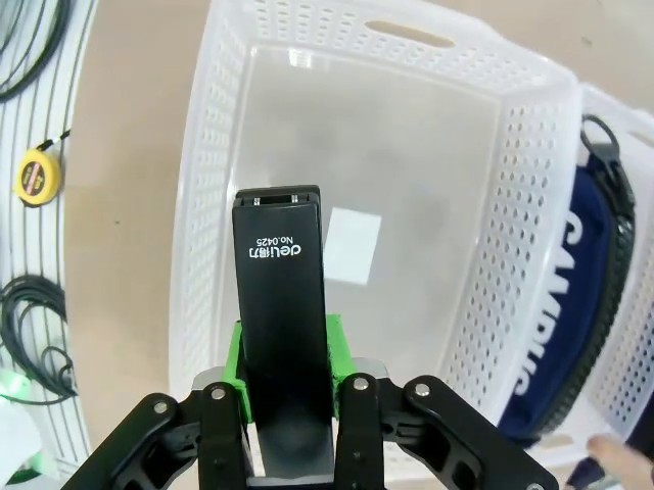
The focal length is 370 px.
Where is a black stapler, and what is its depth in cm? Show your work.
Pixel: (278, 307)
Opposite edges: (242, 335), (326, 329)
Apparent size = sqrt((326 - 242)**2 + (335 - 329)**2) = 84 px
Actual size ~ 2.7 cm
Depth = focal length * actual size / apparent size = 370 * 2.7 / 84 = 11.9 cm
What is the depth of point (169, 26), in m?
0.212
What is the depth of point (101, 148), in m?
0.229
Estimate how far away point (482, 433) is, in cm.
8.3
